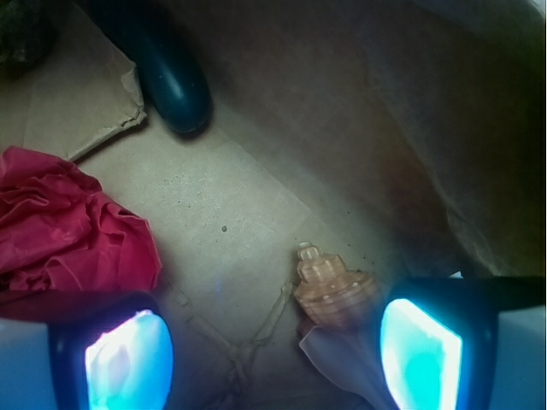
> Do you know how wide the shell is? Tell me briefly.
Something like 2.7 centimeters.
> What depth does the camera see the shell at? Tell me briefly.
9.5 centimeters.
